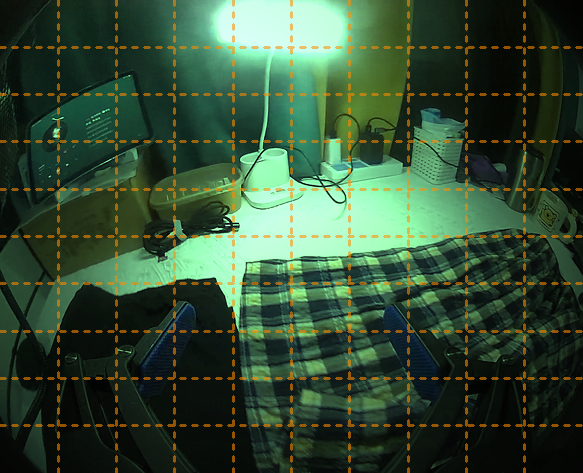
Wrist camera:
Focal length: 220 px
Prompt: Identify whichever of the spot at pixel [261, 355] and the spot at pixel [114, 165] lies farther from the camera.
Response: The spot at pixel [114, 165]

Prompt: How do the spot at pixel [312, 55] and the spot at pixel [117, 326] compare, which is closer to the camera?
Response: The spot at pixel [117, 326]

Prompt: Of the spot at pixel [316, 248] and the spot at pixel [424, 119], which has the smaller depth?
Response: The spot at pixel [316, 248]

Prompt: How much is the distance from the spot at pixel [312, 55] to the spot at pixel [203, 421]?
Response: 46 cm

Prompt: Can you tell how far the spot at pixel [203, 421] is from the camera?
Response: 13 cm

